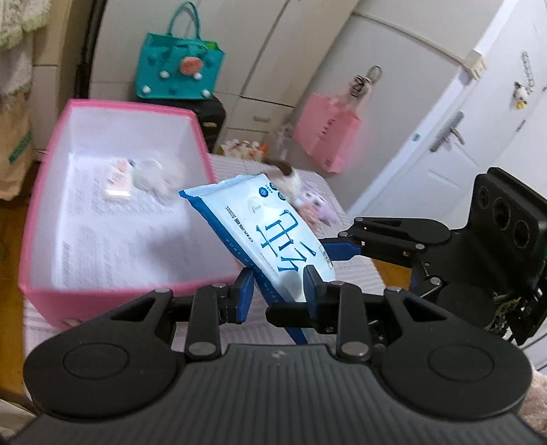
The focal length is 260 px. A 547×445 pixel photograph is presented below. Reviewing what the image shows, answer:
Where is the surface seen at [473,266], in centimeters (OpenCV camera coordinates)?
(14.5, 3.3, 14.6)

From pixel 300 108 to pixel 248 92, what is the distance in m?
0.315

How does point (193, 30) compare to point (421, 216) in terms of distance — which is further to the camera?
point (421, 216)

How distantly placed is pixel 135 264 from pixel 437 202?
154.5 centimetres

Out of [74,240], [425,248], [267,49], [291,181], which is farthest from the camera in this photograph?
[267,49]

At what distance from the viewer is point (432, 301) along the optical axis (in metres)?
0.135

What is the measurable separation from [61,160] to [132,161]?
0.124 meters

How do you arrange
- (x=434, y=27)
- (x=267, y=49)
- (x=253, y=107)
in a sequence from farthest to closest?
1. (x=253, y=107)
2. (x=267, y=49)
3. (x=434, y=27)

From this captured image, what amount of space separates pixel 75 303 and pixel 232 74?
1.127 metres

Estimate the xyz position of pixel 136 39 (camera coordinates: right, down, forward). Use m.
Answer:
(-0.506, -0.662, 0.679)

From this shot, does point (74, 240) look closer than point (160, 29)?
Yes

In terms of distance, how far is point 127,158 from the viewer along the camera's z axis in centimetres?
37.7

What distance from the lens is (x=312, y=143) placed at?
1149 mm

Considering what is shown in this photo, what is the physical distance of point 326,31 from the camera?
3.253ft

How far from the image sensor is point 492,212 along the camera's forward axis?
0.140 metres

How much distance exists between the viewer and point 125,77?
2.564ft

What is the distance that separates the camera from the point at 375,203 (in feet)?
3.634

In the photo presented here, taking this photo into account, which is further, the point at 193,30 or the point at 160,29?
the point at 193,30

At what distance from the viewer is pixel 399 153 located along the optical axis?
0.882 metres

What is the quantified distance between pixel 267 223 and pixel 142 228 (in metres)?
0.232

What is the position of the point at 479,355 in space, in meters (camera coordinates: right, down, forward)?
(0.053, 0.035, 0.045)

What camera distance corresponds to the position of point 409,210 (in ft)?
4.154

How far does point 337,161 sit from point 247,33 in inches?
26.57
